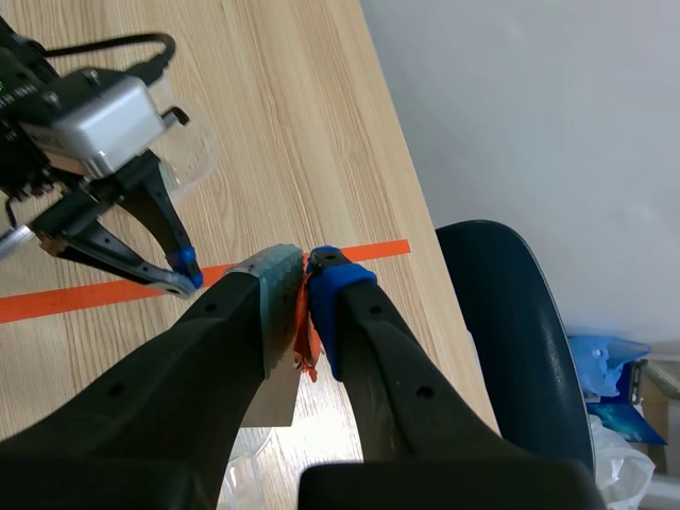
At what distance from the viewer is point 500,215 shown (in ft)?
4.294

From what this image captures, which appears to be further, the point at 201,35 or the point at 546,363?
the point at 546,363

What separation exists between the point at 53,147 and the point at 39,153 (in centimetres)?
3.5

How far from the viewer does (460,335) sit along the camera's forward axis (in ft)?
1.940

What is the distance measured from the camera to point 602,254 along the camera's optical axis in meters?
1.345

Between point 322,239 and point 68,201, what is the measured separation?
315 mm

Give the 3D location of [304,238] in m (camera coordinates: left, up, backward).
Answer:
(0.049, 0.017, -0.492)

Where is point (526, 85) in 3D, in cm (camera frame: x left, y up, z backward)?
(-40.3, 37.4, -92.2)

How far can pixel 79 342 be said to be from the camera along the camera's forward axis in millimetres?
341

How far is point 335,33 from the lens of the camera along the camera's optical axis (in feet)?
2.048

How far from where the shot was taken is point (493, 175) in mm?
1174

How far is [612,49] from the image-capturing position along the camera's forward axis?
81.2cm

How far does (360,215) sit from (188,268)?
0.314 meters

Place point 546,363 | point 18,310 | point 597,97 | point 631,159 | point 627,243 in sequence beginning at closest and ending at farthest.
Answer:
point 18,310 < point 546,363 < point 597,97 < point 631,159 < point 627,243

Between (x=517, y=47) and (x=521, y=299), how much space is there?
564mm

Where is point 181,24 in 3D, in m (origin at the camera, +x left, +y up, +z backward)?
(0.193, 0.267, -0.482)

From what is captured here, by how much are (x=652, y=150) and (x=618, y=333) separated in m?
1.061

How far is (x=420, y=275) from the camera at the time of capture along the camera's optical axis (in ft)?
1.900

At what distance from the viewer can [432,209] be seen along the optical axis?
136.7 centimetres

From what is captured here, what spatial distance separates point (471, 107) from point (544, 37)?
219 millimetres

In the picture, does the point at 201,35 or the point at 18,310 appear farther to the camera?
the point at 201,35

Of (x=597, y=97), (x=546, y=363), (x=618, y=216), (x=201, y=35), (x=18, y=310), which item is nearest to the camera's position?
(x=18, y=310)

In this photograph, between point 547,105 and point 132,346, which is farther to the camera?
point 547,105
